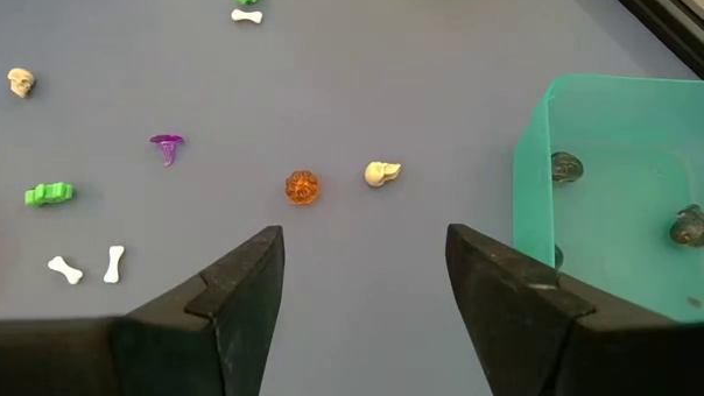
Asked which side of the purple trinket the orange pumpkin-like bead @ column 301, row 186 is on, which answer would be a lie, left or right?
left
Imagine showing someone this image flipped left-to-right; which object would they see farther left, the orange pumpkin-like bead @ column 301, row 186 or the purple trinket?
the orange pumpkin-like bead
